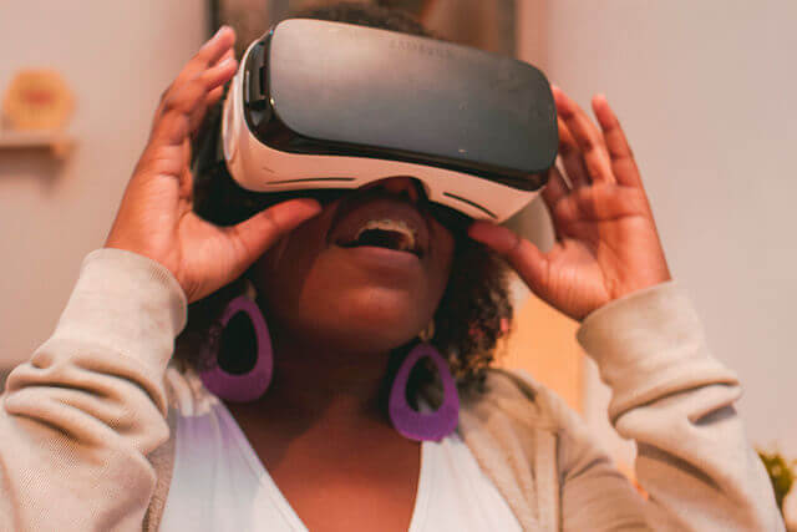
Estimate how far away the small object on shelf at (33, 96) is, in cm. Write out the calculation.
Edge pixels: (2, 100), (75, 100)
Physical size ≈ 10.6 cm
Size in the image = 75 − 2 = 73 px
Focal length ≈ 640 px
Depth = focal length × physical size ÷ size in the image = 640 × 10.6 ÷ 73 = 92.9 cm
